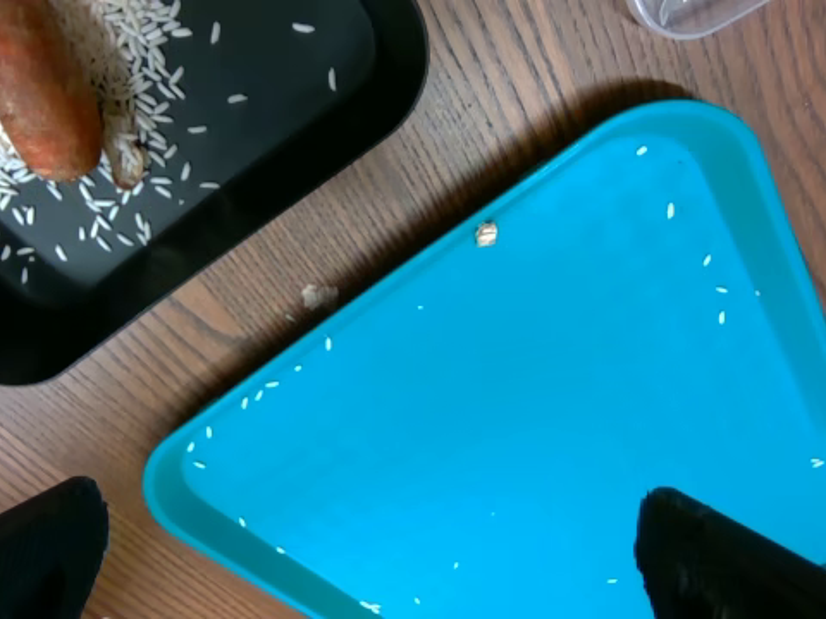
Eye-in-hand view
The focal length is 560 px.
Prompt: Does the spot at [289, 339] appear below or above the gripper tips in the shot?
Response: In the shot, the spot at [289, 339] is above the gripper tips.

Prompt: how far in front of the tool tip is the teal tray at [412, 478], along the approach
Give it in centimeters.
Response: About 15.1 centimeters.

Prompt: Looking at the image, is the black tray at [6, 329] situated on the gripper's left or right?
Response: Pretty sure it's left.

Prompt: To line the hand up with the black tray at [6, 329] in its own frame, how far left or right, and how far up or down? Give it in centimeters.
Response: Move the gripper 13.6 centimeters to the left and 2.4 centimeters down.

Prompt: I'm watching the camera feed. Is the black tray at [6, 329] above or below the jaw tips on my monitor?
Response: The black tray at [6, 329] appears above the jaw tips in the image.

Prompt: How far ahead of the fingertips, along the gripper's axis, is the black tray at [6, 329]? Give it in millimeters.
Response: 110 millimeters from the fingertips.

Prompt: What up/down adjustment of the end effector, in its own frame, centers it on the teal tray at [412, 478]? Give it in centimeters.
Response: The TCP, moving up or down in the gripper's own frame to center on the teal tray at [412, 478], needs to go 13.3 centimeters down.

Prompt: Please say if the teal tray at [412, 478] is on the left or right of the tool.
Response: Looks like right.

